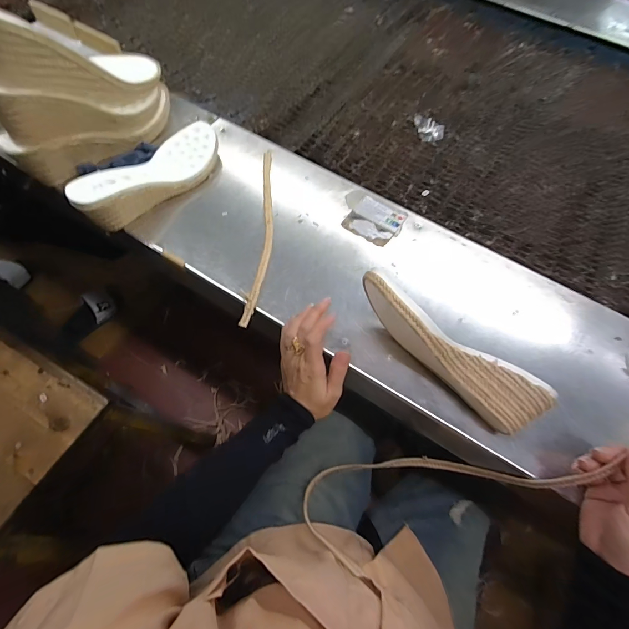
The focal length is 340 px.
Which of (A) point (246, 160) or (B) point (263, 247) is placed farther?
(A) point (246, 160)

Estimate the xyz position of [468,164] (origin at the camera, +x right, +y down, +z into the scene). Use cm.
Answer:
(28.0, -27.2, 62.2)

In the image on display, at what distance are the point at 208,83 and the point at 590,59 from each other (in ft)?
2.874

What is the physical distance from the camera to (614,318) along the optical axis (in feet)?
1.481

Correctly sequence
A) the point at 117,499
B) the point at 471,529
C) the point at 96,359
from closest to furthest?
the point at 471,529 → the point at 117,499 → the point at 96,359

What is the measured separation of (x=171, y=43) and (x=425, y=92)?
21.81 inches

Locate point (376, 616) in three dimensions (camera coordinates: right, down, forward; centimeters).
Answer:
(4.7, 22.9, 26.0)

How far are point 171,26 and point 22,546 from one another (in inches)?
41.47

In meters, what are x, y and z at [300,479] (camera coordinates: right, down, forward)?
(-0.019, 0.226, 0.471)

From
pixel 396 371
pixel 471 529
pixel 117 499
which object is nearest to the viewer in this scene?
pixel 396 371

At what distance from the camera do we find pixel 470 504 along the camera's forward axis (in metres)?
0.525

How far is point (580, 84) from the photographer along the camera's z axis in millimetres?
742

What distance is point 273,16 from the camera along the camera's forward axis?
0.797 meters

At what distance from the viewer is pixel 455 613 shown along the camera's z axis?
43.7 centimetres

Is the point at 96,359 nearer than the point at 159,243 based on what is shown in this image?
No

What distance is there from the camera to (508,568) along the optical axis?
993 millimetres

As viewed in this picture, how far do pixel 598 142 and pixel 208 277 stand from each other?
0.778 meters

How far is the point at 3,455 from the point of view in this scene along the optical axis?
0.513 meters

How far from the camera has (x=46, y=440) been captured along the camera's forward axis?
526mm

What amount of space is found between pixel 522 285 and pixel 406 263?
0.160 metres

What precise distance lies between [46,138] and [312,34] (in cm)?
62.2

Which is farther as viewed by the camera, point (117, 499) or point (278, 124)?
point (117, 499)

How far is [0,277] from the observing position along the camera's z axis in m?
1.188
